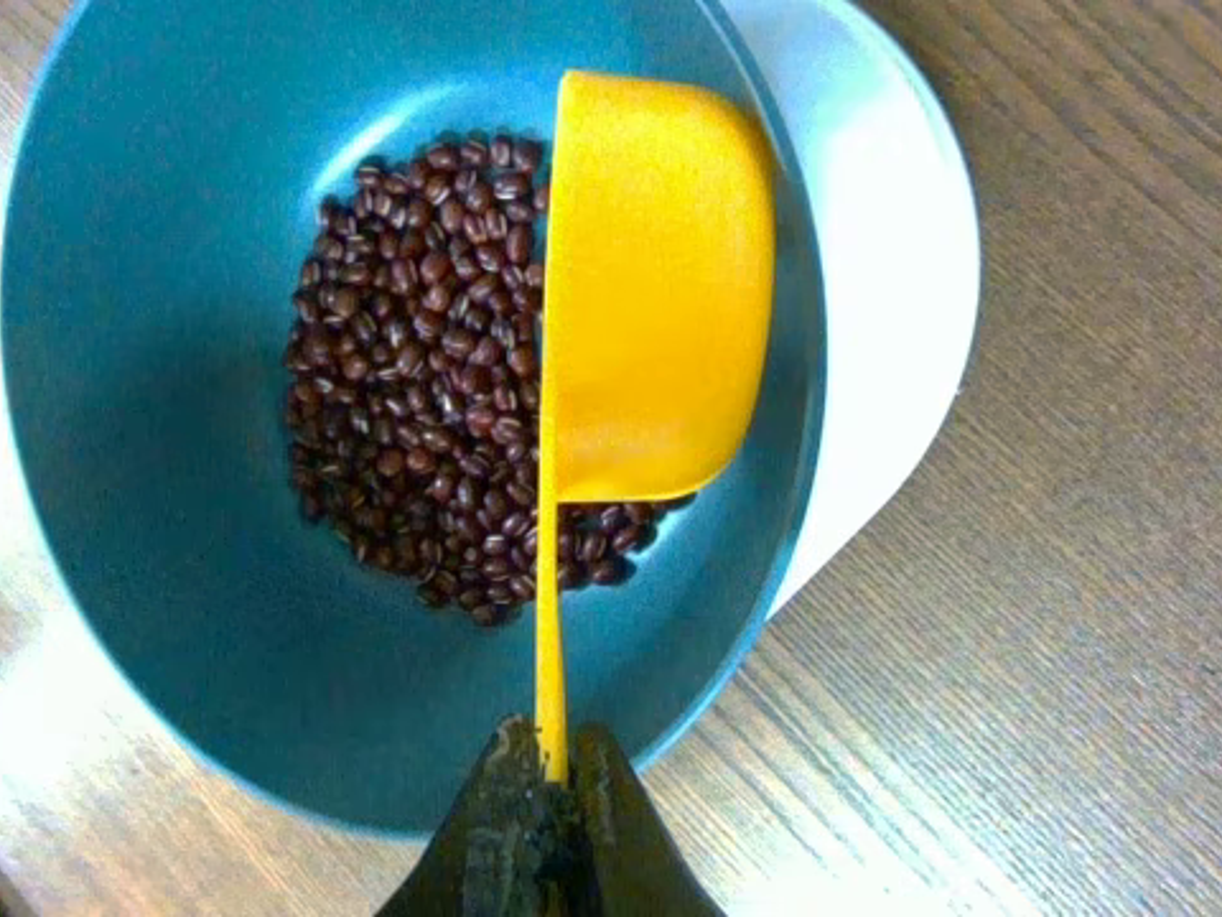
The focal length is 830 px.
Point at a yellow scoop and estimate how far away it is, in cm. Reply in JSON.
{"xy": [660, 255], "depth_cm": 10.7}
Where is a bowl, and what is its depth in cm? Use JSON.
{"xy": [212, 110], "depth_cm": 17.8}
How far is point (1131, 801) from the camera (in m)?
0.20
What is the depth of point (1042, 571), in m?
0.20
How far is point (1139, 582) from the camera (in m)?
0.19
